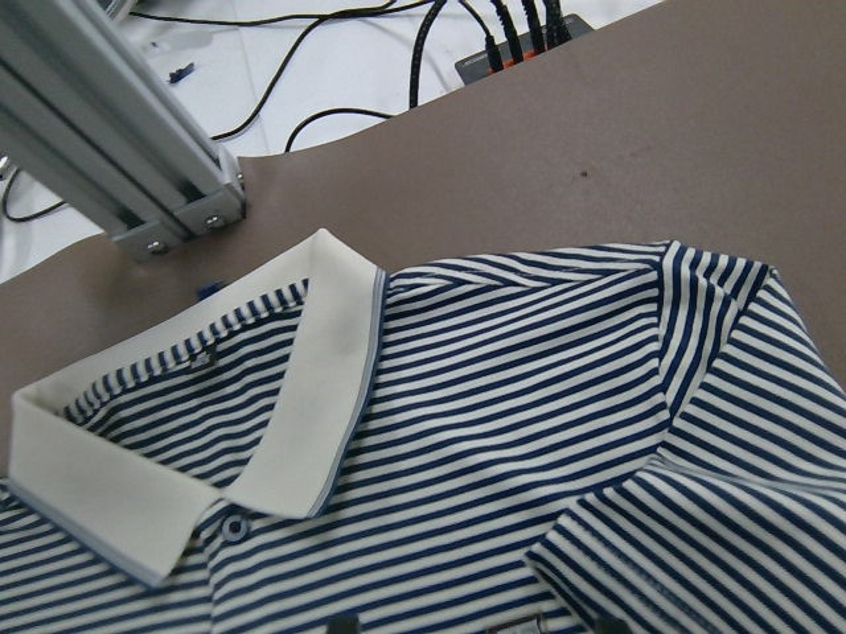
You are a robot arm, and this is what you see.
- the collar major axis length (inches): 6.2
